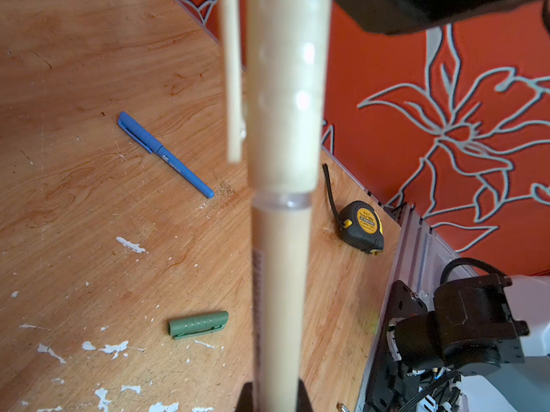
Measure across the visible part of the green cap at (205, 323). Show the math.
Physical size ≈ 5.5 cm
Opposite edges: (169, 330), (227, 320)
Size in the image = √((227 − 169)² + (330 − 320)²) = 59 px
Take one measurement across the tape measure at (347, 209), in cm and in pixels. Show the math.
Physical size ≈ 5.4 cm
Opposite edges: (333, 214), (366, 203)
Size in the image = √((366 − 333)² + (214 − 203)²) = 35 px
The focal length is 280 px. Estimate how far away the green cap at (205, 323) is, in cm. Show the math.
Distance = focal length × physical size / size in the image = 280 × 5.5 / 59 = 26.1 cm
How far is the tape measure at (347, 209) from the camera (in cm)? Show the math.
Distance = focal length × physical size / size in the image = 280 × 5.4 / 35 = 43.2 cm
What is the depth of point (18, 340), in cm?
20.5
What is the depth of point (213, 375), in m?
0.260
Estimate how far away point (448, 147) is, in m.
0.506
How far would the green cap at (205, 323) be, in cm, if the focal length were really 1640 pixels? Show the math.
Distance = focal length × physical size / size in the image = 1640 × 5.5 / 59 = 152.9 cm
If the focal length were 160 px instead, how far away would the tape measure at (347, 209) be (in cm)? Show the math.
Distance = focal length × physical size / size in the image = 160 × 5.4 / 35 = 24.7 cm
